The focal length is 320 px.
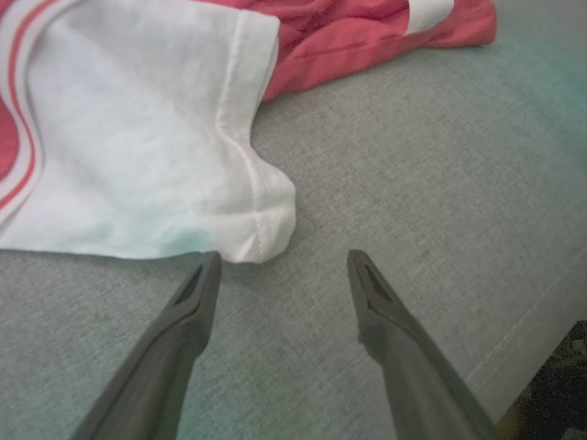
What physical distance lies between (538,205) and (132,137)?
17.6 cm

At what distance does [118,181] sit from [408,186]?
0.383 ft

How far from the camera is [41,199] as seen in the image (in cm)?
11.1

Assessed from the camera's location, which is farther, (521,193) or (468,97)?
(468,97)

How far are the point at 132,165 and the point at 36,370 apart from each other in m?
0.071

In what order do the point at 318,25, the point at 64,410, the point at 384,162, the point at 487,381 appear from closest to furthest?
the point at 64,410
the point at 487,381
the point at 384,162
the point at 318,25

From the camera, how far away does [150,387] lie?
0.060 m

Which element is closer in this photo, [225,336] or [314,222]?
[225,336]

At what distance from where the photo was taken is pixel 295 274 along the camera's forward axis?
0.117 metres

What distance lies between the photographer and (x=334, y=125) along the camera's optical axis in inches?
6.23

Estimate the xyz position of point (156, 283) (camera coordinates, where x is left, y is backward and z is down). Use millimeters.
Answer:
(48, -109, 22)

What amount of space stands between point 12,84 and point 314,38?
0.435ft

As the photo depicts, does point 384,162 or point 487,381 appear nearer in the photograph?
point 487,381

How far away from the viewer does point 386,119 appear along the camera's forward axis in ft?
0.539

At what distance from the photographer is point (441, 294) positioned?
0.398 feet

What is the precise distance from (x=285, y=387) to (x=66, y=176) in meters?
0.108

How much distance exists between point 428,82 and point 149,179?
0.159 m

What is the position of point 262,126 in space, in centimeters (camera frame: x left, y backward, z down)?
(1.5, -15.2, -4.4)

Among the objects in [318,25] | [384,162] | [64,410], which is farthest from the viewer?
[318,25]

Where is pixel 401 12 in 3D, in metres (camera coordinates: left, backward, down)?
(-0.062, -0.188, -0.119)

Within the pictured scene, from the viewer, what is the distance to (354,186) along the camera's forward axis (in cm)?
14.1

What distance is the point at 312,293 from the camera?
0.115 meters

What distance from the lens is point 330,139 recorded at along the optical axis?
0.502ft
